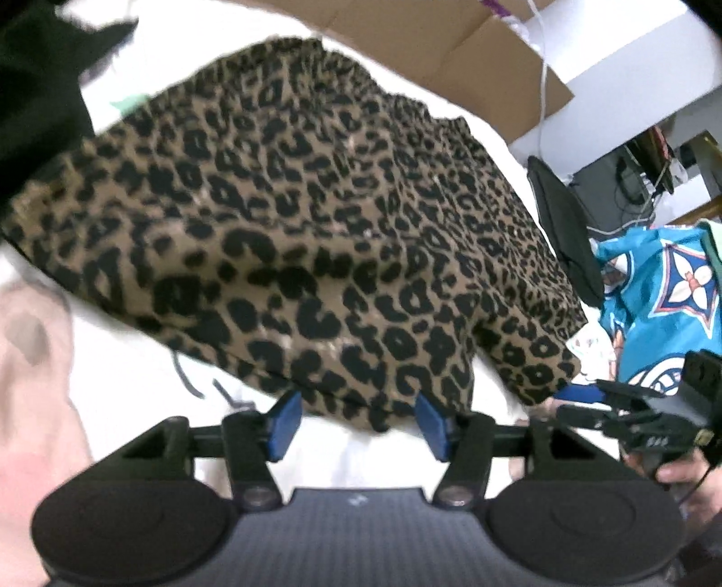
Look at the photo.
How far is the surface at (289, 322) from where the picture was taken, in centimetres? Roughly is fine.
20 cm.
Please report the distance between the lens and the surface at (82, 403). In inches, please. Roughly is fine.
5 in.
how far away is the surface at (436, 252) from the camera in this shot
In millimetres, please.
253 mm.
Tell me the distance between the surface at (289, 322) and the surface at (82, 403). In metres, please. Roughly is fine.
0.13 m.
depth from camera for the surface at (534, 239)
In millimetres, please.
428 mm.
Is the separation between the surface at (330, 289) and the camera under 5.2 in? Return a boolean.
False
